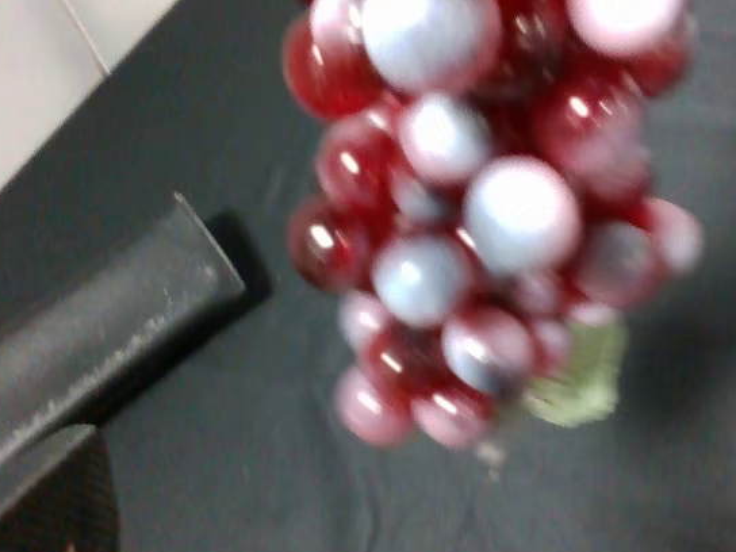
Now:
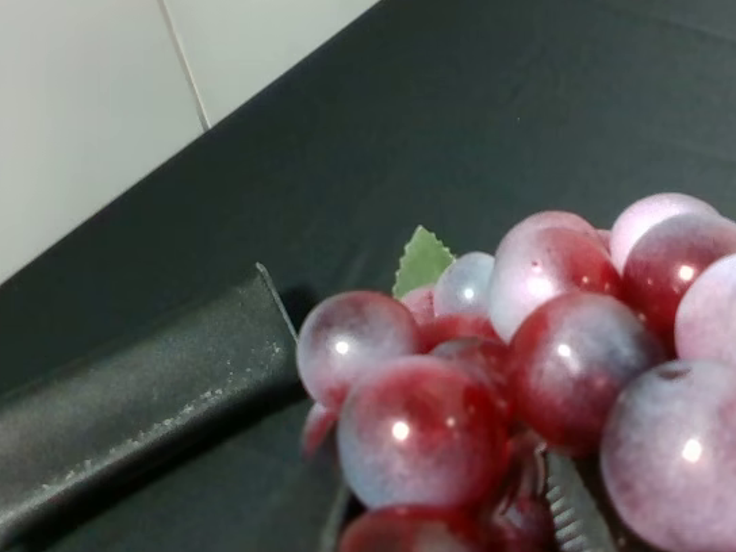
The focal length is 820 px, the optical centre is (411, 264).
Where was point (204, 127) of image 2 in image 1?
[103, 74]
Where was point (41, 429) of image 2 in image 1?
[0, 382]
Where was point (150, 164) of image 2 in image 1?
[56, 119]
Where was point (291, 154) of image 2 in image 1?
[193, 87]
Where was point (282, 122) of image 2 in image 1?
[178, 57]
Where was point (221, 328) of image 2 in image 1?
[152, 261]
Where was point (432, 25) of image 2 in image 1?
out of view
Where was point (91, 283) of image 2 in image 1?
[22, 243]
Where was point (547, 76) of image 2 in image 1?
out of view
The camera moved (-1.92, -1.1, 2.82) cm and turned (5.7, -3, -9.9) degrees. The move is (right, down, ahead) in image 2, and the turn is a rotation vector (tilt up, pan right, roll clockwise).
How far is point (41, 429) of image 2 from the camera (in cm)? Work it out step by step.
Same point in image 1: (0, 382)
Lens distortion: small
Corrected for the turn = (0, 382) rotated by (-5.7, 3, 9.9) degrees = (26, 394)
Parallax in y = 394 - 429 = -35 px
Pixels from centre = 394 - 264 = 130 px
Depth = (focal length * move down - pixels from centre * move ahead) / parallax = (820 * (-1.1) - 130 * 2.82) / (-35) = (-902 - 366.6) / (-35) = -1268.6 / (-35) = 36.2 cm
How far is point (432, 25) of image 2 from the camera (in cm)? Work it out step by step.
Same point in image 1: out of view, so can't triangulate
Estimated depth: about 60.6 cm
